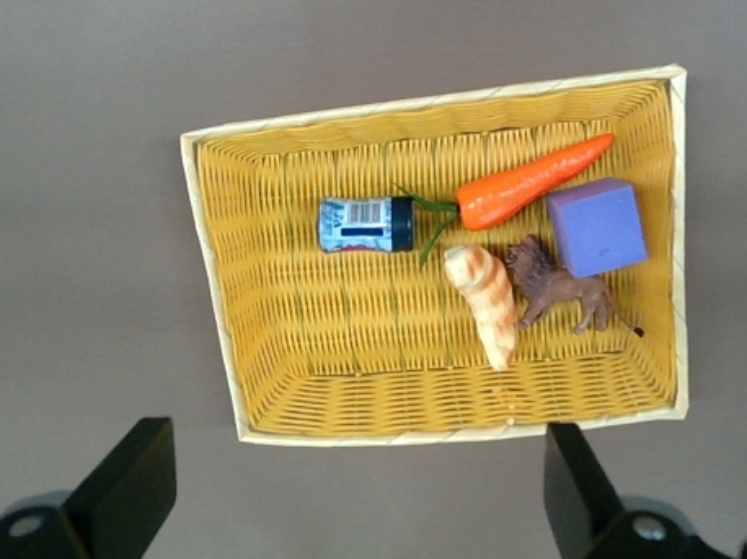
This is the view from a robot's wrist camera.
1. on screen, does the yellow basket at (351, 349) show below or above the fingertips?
above
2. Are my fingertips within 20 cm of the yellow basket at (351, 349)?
no
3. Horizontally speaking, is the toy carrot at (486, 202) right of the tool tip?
yes
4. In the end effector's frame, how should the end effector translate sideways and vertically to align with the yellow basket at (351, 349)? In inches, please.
1.5 in to the left; 4.9 in down
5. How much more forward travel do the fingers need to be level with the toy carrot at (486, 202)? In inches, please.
14.2 in
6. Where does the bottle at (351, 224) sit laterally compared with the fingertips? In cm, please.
3.2 cm to the left
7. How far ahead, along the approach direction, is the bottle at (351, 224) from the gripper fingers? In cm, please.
35.7 cm
